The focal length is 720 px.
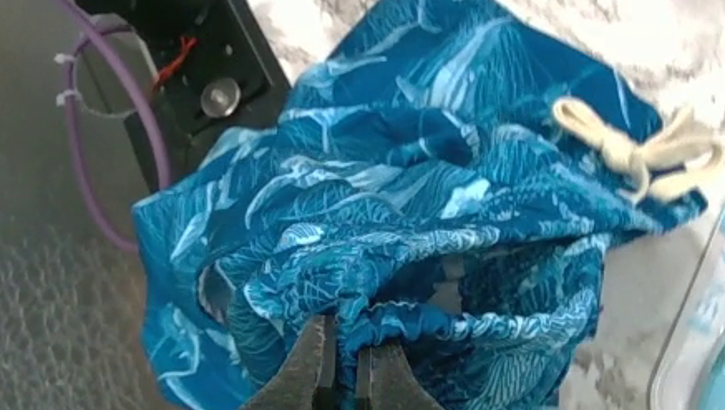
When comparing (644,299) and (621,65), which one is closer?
(644,299)

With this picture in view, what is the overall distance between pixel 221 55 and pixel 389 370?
17.26 inches

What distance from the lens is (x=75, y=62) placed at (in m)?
0.573

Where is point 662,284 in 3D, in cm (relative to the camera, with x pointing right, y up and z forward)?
(16.2, -4.3, 38.0)

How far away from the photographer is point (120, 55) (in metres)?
0.562

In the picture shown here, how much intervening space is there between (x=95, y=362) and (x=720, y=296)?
397 mm

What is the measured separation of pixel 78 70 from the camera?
0.570 metres

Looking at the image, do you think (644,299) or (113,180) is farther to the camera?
(113,180)

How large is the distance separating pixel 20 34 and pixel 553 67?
1.520 ft

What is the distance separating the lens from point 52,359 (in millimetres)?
509

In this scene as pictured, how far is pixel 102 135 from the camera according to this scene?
0.545 metres

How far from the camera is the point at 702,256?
0.376m

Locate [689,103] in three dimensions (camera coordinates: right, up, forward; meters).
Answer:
(0.183, 0.056, 0.400)

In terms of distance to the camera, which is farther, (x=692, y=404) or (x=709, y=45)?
(x=709, y=45)

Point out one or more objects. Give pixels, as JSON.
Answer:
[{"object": "shorts", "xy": [407, 171]}]

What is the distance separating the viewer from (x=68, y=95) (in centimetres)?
56.3

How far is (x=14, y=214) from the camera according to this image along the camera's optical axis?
558mm

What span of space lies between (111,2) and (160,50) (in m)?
0.074
